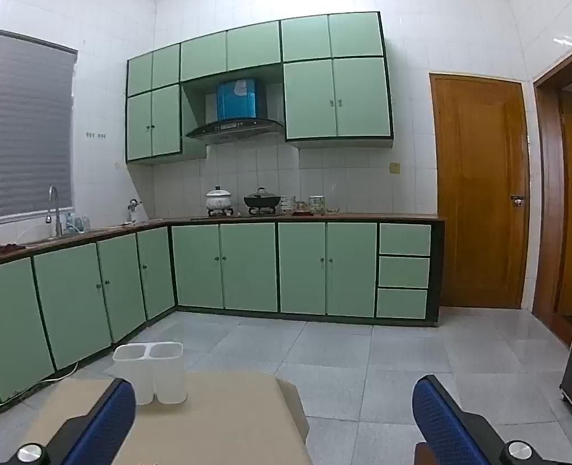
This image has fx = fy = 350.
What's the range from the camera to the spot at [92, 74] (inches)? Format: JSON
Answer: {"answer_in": 99.2}
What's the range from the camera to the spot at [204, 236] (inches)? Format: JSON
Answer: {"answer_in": 108.4}
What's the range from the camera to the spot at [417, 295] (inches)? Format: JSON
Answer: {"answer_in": 92.8}
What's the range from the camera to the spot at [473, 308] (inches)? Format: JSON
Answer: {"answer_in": 106.0}
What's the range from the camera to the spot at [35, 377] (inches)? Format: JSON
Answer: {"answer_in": 55.7}
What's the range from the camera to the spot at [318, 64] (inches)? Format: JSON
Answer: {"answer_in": 96.5}
